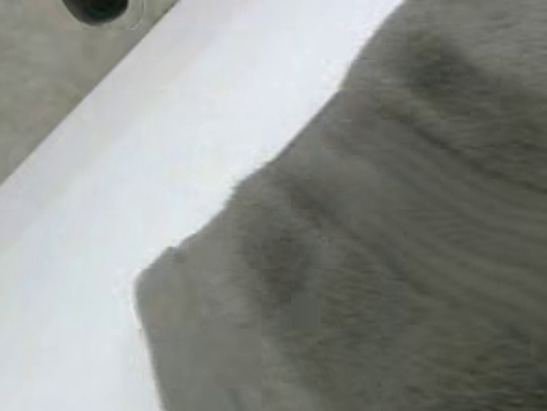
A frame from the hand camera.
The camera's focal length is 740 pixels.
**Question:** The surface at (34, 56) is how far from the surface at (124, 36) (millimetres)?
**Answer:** ~69 millimetres

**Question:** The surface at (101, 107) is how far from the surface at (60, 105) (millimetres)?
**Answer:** ~68 millimetres

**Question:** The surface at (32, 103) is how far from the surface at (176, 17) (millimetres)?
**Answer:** ~133 millimetres

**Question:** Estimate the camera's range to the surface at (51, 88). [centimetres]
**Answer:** ~60.5 centimetres

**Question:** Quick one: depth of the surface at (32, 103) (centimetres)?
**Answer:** ~60.6 centimetres

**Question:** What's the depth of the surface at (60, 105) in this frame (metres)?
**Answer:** ~0.612 metres

